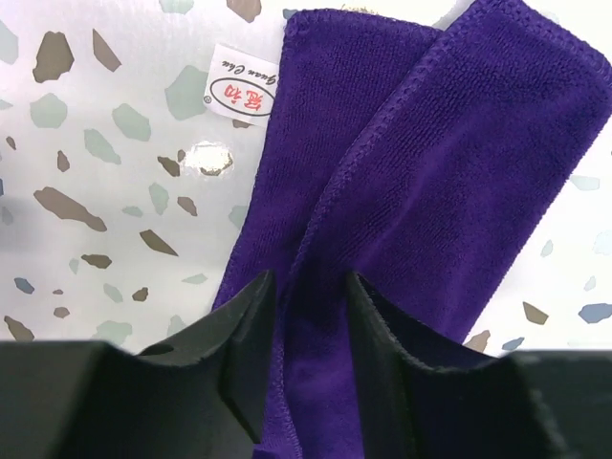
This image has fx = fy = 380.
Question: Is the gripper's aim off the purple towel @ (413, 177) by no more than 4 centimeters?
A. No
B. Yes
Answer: A

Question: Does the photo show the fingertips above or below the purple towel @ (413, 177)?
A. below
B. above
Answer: A

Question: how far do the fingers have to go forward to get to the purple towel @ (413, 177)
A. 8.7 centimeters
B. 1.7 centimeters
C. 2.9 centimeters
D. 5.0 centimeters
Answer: B

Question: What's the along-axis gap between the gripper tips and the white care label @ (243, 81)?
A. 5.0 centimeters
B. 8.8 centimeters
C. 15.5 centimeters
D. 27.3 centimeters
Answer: A

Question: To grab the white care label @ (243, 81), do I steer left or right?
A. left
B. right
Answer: A

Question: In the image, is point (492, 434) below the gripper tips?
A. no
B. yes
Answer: B

